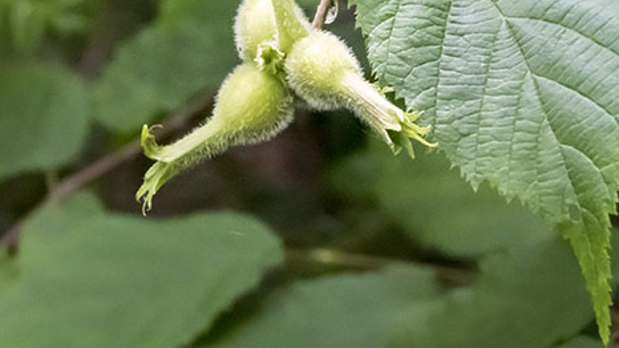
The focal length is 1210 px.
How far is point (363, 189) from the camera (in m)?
0.44
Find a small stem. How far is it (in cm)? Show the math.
Position in the image: (373, 262)
Edges: (284, 251), (474, 275)
Apparent size = sqrt((474 - 284)**2 + (275 - 251)**2) = 192 px
Actual size ~ 6.0 cm
Distance from the camera = focal length * actual size / apparent size = 1210 * 6.0 / 192 = 37.8 cm
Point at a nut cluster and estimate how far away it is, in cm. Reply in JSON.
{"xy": [272, 64], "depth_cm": 23.4}
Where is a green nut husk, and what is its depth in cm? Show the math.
Position in the image: (348, 89)
Edges: (292, 47), (433, 146)
Apparent size = sqrt((433 - 292)**2 + (146 - 47)**2) = 172 px
Actual size ~ 3.3 cm
Distance from the camera = focal length * actual size / apparent size = 1210 * 3.3 / 172 = 23.2 cm
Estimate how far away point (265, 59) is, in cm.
23.3
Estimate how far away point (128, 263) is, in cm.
35.3
